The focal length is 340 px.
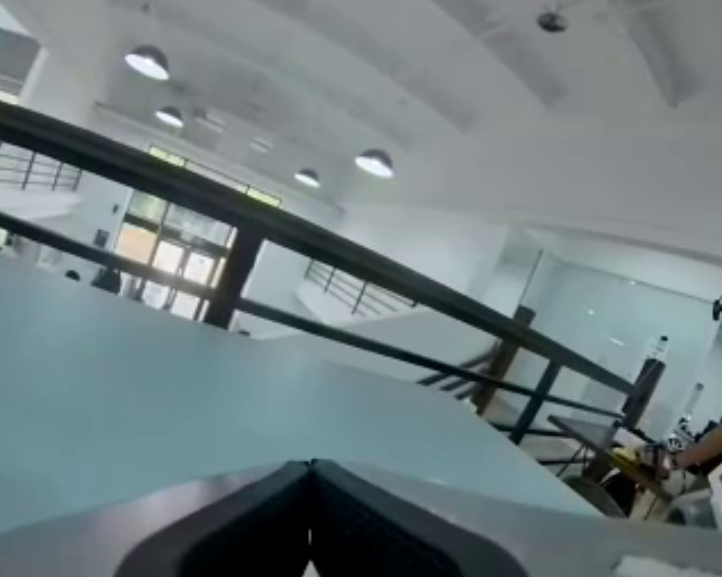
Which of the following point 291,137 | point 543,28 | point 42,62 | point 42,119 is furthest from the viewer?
point 291,137

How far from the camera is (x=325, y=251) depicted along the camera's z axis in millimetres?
811

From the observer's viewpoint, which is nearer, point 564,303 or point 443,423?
point 443,423

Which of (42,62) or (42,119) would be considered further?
(42,62)

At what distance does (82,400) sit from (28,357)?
91 mm

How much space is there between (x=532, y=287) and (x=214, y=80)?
243.73 inches

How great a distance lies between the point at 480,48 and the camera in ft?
10.904

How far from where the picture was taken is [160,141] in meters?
5.619

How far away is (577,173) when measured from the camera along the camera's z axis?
12.225 ft

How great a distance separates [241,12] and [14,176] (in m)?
4.064

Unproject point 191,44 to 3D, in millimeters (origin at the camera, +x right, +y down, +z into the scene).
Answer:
(-2499, -3806, 4194)

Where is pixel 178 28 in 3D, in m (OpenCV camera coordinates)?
(-2.563, -3.861, 3.842)

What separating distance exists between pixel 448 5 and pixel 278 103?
353.4 centimetres

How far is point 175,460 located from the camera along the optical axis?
26.8cm

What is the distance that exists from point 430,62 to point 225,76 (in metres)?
3.377

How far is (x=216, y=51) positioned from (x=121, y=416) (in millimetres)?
5847

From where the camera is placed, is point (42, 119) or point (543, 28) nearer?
point (42, 119)

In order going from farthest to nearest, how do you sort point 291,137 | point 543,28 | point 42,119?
point 291,137 → point 543,28 → point 42,119

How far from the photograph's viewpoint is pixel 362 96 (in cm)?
489.1

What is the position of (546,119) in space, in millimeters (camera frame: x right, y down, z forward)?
(2455, -2170, 4014)

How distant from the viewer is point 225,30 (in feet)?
12.915

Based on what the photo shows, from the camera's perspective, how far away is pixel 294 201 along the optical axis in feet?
21.008

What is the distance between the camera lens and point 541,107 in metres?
3.865
